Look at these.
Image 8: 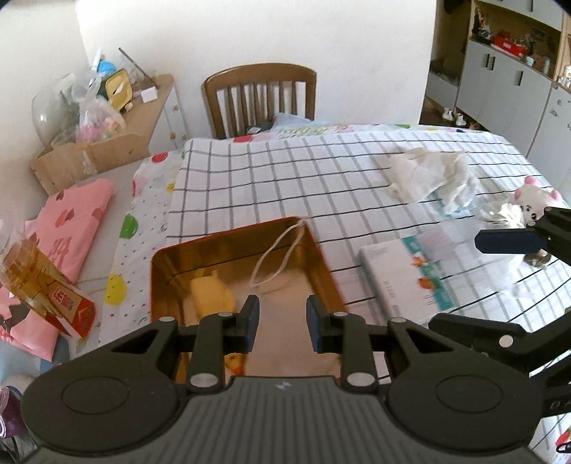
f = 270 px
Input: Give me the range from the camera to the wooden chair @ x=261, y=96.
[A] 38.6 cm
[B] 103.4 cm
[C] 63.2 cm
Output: [B] 103.4 cm
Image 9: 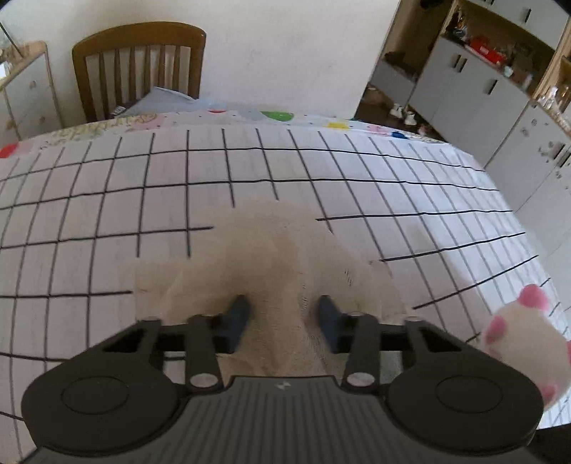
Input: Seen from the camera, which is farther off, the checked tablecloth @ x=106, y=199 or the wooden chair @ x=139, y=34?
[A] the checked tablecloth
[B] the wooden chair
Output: [B] the wooden chair
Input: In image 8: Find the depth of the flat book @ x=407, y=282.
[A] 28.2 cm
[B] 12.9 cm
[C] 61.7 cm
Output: [A] 28.2 cm
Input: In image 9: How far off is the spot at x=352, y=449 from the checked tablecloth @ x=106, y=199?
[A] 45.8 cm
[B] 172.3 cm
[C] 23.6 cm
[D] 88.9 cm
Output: [C] 23.6 cm
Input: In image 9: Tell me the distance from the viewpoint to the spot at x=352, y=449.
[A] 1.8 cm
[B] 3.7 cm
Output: [B] 3.7 cm
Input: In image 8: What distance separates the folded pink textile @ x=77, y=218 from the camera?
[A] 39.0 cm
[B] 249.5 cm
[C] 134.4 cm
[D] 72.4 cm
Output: [A] 39.0 cm
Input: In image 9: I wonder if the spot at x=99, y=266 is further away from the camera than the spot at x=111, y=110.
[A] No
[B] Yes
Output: [A] No
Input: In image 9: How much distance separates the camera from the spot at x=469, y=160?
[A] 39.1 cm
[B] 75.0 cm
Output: [A] 39.1 cm
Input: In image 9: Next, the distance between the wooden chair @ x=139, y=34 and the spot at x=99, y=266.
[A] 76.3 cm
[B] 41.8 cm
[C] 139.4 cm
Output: [A] 76.3 cm
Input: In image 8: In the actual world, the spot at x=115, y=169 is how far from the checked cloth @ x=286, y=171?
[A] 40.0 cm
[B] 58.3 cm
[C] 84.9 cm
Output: [A] 40.0 cm
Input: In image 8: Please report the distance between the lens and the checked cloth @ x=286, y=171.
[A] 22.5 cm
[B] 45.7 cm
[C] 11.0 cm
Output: [B] 45.7 cm
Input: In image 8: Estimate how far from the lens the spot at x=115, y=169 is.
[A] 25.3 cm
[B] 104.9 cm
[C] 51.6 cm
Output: [C] 51.6 cm
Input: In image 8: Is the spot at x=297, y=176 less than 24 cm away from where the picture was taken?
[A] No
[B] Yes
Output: [A] No
